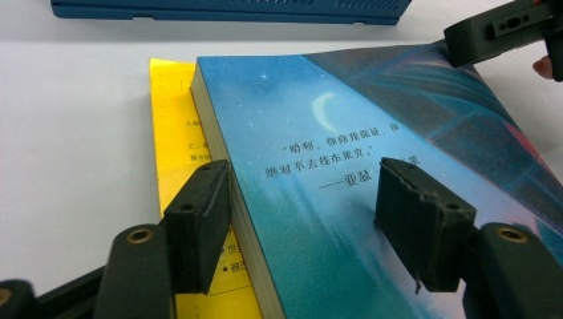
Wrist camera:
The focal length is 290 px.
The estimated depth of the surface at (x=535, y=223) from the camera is 11cm.
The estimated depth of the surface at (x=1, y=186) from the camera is 11cm.
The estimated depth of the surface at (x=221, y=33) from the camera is 18cm.
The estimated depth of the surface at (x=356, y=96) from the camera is 12cm.
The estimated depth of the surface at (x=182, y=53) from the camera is 16cm.
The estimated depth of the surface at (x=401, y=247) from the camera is 8cm.
